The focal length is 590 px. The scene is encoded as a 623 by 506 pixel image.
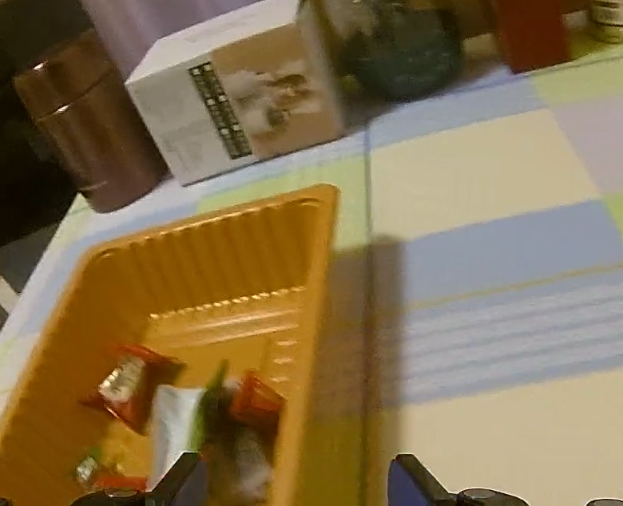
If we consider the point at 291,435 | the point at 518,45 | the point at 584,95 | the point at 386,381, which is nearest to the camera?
the point at 291,435

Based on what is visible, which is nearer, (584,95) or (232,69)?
(584,95)

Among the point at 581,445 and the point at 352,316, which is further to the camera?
the point at 352,316

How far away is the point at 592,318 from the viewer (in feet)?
1.013

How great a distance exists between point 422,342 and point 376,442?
0.232 ft

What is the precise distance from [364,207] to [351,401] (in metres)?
0.192

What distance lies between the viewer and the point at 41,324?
533mm

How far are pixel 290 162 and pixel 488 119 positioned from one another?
0.196 metres

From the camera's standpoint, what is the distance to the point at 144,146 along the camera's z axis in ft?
2.133

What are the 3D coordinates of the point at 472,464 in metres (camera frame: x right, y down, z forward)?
(0.079, 0.102, 0.271)

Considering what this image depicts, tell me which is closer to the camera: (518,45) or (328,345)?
(328,345)

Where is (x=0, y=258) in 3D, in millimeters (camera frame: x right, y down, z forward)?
(-580, -2, 1012)

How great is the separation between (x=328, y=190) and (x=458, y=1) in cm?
37.6

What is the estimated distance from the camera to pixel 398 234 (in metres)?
0.437

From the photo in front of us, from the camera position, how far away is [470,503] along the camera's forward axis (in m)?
0.088

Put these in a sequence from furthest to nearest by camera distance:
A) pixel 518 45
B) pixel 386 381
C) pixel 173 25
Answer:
pixel 173 25, pixel 518 45, pixel 386 381

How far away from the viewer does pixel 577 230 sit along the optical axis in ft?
1.202

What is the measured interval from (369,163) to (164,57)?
240mm

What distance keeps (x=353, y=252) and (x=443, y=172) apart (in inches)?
4.18

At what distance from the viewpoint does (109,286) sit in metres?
0.448

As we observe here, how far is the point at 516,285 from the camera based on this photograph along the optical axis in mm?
352

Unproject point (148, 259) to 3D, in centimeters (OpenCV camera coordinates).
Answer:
(-12.4, 0.4, 44.4)

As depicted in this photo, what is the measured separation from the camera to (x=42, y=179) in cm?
89.6
